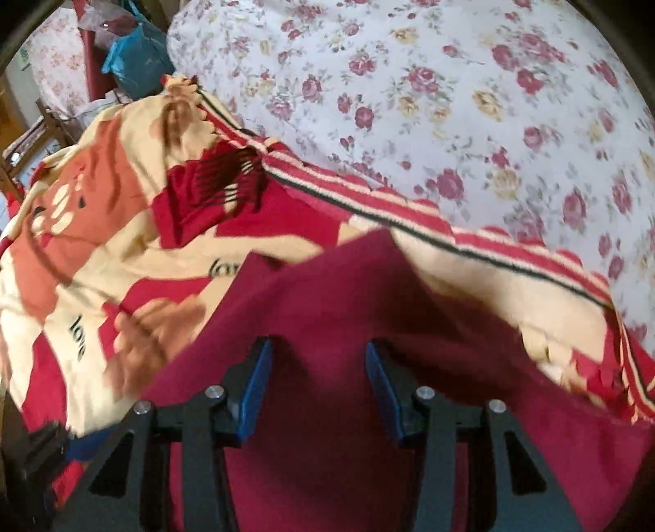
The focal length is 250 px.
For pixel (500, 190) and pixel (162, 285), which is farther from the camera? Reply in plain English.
Farther: pixel (162, 285)

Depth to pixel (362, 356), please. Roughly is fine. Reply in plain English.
Roughly 11 cm.

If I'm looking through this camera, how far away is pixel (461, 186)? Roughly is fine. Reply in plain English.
It's roughly 16 cm from the lens.

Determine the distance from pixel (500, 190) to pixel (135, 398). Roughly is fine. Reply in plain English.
I get 31 cm.

